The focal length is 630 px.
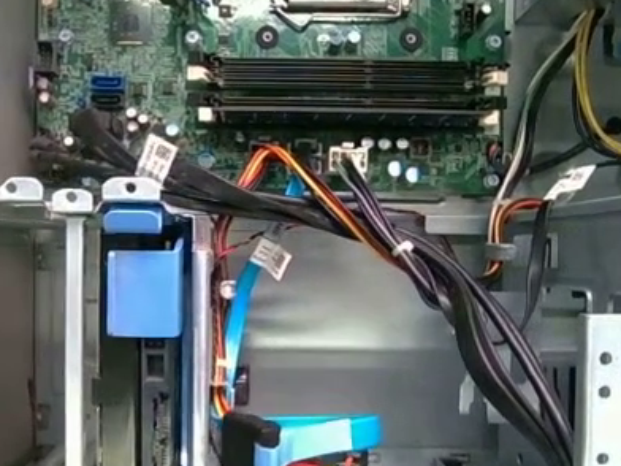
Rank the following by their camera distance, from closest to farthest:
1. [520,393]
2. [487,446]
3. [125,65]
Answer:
[520,393] → [125,65] → [487,446]

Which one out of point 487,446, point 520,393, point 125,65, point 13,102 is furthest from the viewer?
point 487,446

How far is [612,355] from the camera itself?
192mm

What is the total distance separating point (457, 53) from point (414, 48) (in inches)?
0.90

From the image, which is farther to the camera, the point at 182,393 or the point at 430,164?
the point at 430,164

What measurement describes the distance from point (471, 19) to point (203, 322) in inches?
8.87

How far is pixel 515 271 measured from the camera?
0.31 meters

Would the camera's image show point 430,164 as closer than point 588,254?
No

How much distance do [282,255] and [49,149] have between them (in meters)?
0.12

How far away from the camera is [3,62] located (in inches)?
10.82

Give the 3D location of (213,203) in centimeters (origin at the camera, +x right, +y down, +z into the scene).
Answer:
(-4.2, -1.2, 26.9)

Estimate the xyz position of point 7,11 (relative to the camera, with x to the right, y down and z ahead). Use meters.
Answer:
(-0.139, -0.101, 0.278)

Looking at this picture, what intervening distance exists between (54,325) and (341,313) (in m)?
0.16

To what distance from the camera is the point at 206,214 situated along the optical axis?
0.872 ft

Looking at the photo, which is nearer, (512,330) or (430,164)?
(512,330)

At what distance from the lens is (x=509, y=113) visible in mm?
349

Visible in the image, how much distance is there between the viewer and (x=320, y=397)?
0.35 meters

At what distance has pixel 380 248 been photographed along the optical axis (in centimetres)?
27.8

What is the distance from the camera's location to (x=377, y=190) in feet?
1.11

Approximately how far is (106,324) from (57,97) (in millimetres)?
180

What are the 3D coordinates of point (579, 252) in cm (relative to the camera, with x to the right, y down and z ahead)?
(10.8, 0.8, 26.3)

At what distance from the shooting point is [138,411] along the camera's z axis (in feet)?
0.62

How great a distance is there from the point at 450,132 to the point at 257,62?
0.11 meters
